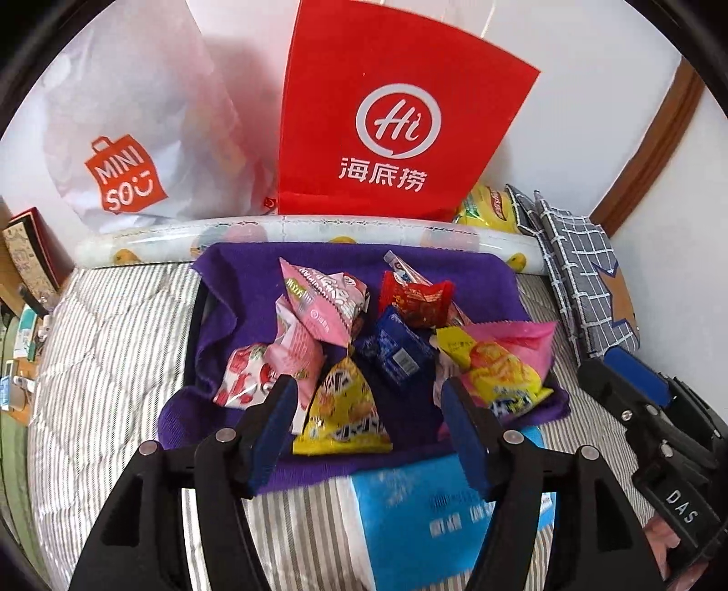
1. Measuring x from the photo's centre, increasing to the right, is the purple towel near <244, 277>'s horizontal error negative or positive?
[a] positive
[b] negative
b
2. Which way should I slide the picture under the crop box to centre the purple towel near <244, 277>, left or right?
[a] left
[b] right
b
